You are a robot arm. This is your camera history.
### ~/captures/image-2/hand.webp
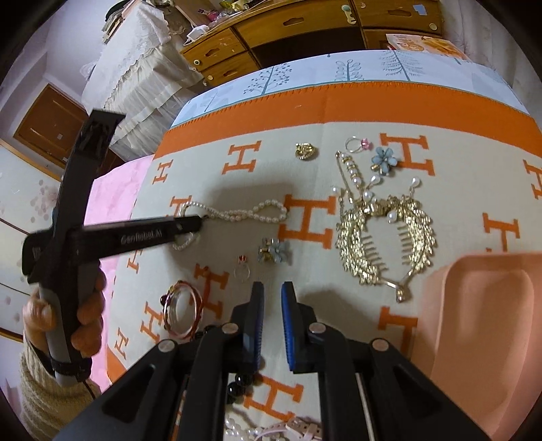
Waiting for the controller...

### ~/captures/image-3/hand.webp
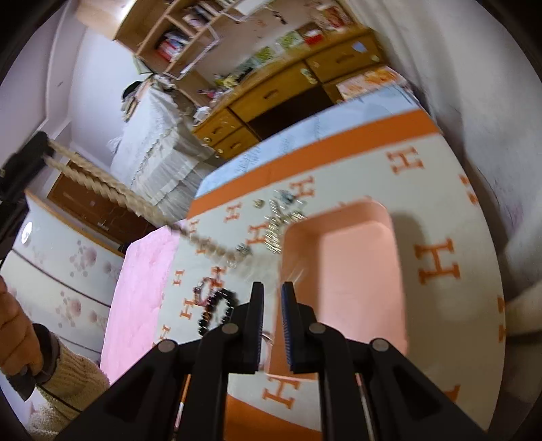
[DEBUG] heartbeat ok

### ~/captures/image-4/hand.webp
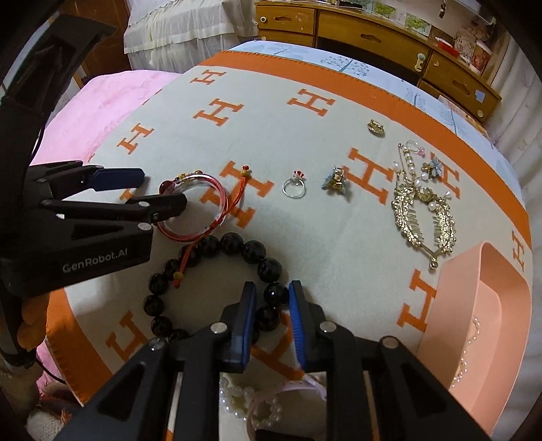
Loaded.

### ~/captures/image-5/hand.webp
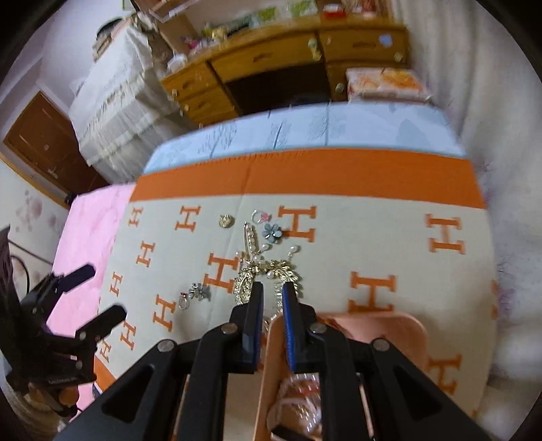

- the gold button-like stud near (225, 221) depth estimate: 26.9 cm.
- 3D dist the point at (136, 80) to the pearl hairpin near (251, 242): 128.0 cm.
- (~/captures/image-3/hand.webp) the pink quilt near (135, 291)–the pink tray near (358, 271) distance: 135.3 cm.
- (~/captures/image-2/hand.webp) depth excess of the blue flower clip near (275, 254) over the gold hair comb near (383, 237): 3.3 cm.
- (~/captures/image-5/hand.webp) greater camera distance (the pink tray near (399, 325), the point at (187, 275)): The point at (187, 275).
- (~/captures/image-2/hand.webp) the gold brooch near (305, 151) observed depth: 18.3 cm.
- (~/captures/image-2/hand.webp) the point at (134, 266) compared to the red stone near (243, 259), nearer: The red stone near (243, 259).
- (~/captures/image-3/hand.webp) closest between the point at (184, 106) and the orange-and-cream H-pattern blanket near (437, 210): The orange-and-cream H-pattern blanket near (437, 210).
